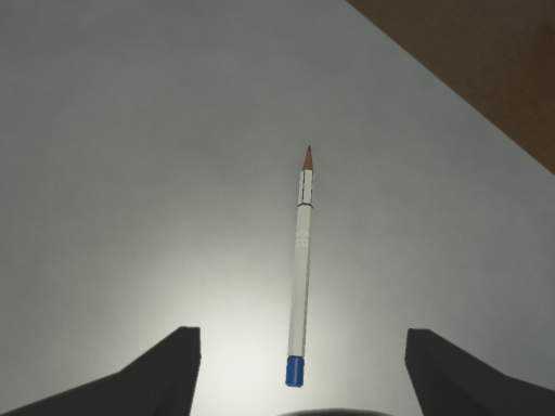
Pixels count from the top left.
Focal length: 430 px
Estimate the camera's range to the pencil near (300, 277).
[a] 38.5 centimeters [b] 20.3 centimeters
b
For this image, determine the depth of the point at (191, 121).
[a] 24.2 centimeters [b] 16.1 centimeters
a
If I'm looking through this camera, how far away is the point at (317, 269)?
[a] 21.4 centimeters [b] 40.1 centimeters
a
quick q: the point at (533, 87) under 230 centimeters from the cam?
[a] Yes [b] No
a
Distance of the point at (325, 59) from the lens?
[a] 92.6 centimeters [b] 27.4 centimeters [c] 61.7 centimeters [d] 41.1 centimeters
b
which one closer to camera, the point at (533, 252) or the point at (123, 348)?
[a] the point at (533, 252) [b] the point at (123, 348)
b
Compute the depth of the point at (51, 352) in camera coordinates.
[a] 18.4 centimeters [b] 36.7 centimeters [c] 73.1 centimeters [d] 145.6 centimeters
a
